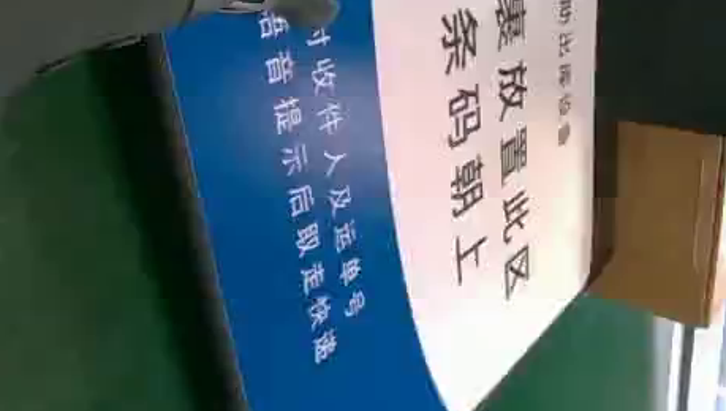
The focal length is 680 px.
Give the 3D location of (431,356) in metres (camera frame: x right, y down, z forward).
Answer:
(0.032, 0.069, 0.315)

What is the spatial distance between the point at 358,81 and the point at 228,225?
0.069 meters

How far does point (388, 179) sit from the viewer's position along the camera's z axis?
0.264 metres

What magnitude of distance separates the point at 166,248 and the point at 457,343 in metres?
0.156

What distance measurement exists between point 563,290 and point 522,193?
96 millimetres

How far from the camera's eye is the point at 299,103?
0.727 feet

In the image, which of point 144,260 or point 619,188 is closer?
point 144,260

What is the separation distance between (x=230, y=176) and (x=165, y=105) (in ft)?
0.100

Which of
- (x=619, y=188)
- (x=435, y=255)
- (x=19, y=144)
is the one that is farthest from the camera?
(x=619, y=188)

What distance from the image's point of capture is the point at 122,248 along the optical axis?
0.726ft

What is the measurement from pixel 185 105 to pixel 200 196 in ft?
0.090

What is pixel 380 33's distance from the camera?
0.242 m

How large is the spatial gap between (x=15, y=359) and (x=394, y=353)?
0.143 metres

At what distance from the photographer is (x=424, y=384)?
0.318 m

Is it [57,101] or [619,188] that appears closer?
[57,101]

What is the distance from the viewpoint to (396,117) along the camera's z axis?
10.19 inches

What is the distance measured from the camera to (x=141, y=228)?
22.4 centimetres

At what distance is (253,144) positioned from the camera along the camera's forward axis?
211mm

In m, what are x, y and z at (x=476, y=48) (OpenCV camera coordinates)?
(0.050, -0.069, 0.288)

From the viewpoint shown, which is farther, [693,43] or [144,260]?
[693,43]

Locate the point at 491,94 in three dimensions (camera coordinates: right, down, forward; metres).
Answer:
(0.059, -0.051, 0.304)

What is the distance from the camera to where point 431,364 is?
317 mm

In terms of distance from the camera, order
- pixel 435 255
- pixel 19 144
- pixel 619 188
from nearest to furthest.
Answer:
pixel 19 144
pixel 435 255
pixel 619 188
